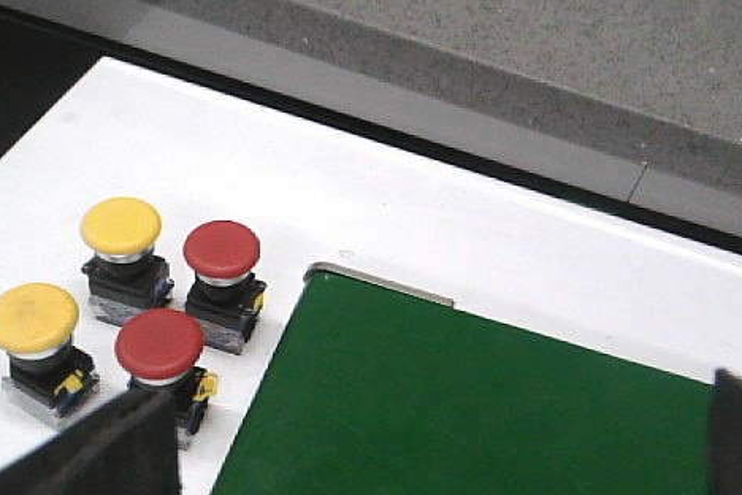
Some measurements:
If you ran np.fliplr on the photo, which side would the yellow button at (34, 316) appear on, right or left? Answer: right
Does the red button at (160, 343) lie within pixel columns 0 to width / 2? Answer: yes
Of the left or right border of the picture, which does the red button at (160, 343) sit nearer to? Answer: left
